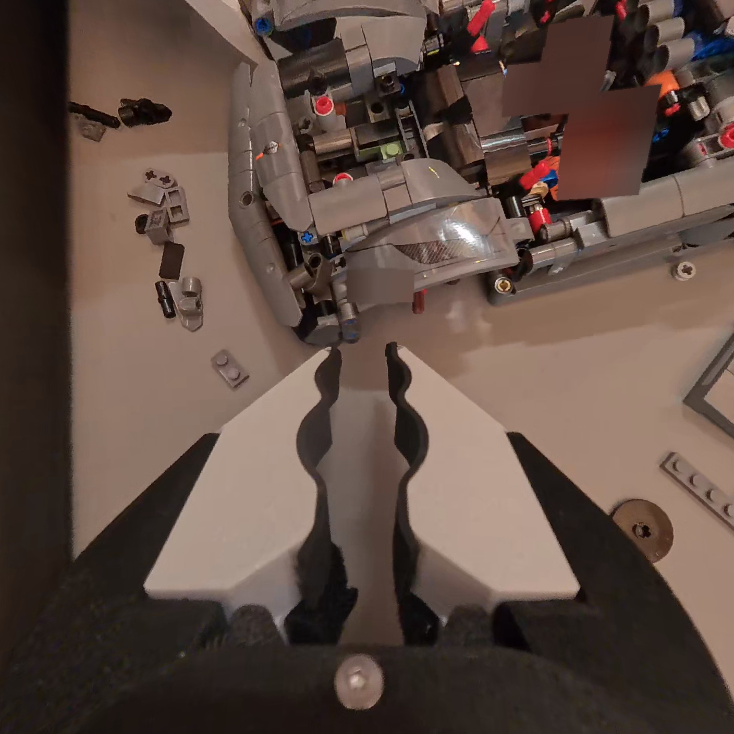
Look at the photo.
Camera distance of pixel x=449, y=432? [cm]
It's about 9.4 centimetres away.

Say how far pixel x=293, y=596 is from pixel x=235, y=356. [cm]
Approximately 12.9 centimetres.

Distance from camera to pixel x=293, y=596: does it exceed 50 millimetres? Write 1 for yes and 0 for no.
1

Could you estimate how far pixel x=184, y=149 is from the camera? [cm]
Around 20.6 centimetres.

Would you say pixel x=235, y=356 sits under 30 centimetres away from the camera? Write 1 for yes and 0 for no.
1

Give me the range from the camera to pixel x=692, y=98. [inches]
I'd say 5.7 inches.

